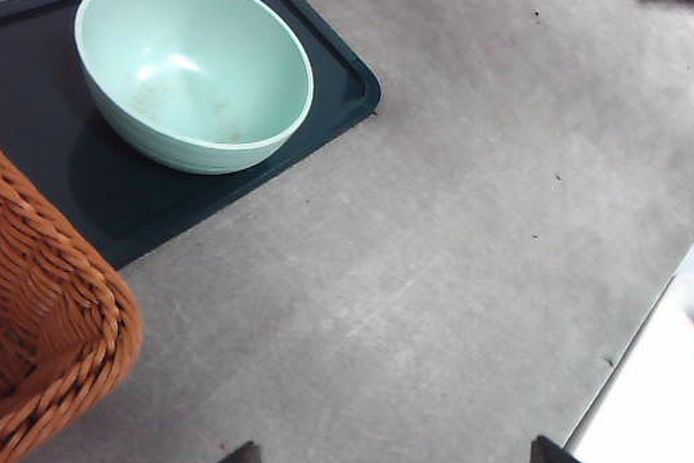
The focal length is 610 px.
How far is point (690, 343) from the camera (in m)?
0.495
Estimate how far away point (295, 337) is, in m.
0.346
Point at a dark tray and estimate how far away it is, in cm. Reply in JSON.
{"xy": [23, 88], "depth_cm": 33.3}
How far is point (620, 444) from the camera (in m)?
0.419
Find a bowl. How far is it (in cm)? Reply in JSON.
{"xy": [200, 77], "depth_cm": 38.2}
